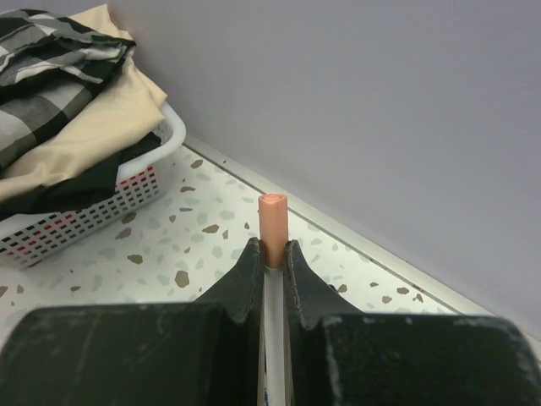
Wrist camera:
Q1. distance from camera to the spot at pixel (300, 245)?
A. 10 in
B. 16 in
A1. B. 16 in

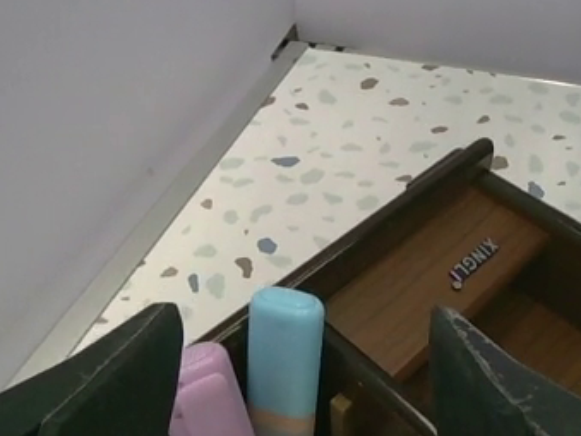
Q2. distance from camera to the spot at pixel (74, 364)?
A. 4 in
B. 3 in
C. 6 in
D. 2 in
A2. A. 4 in

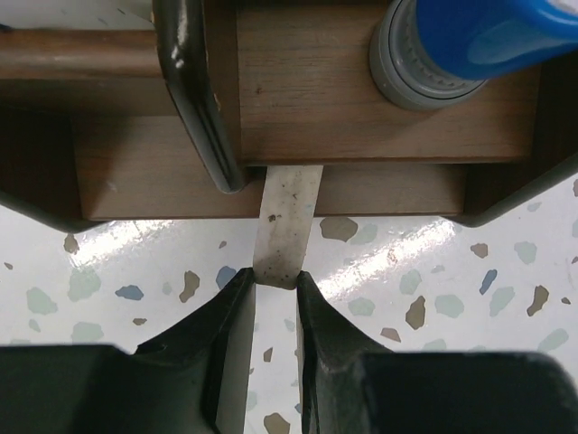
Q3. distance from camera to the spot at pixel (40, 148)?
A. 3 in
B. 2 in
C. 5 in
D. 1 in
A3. C. 5 in

